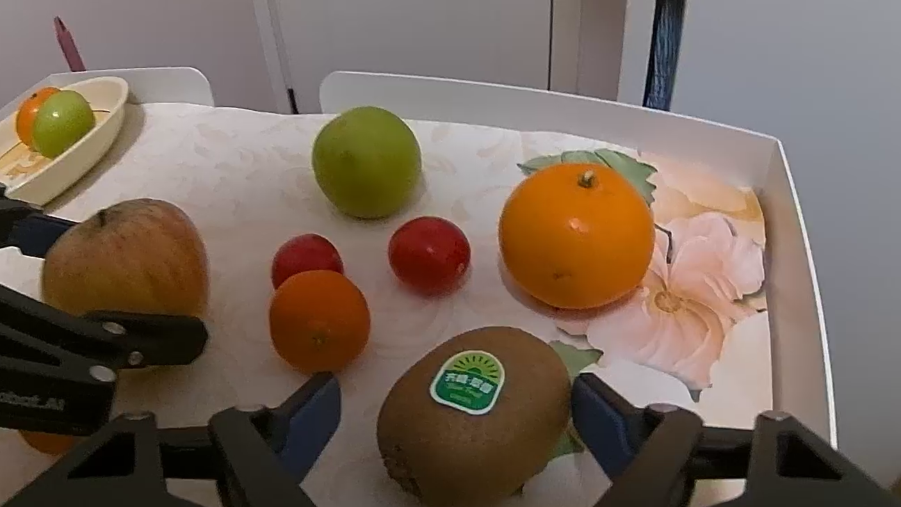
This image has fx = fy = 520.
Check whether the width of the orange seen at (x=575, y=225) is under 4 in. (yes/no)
Yes.
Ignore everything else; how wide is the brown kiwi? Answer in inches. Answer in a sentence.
The width of the brown kiwi is 2.2 in.
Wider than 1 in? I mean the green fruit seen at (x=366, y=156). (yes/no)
Yes.
